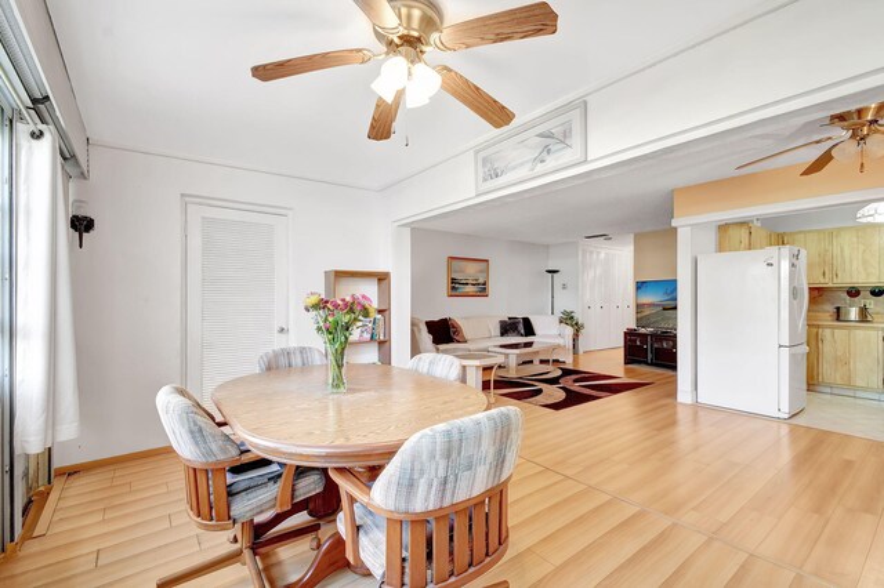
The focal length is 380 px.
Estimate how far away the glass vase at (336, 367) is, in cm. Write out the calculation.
Endpoints: (338, 342), (338, 392)
Real size ~ 25.4 cm
Apparent size = 392 - 342 = 50 px
Distance from the camera = focal length * real size / apparent size = 380 * 25.4 / 50 = 193.0 cm
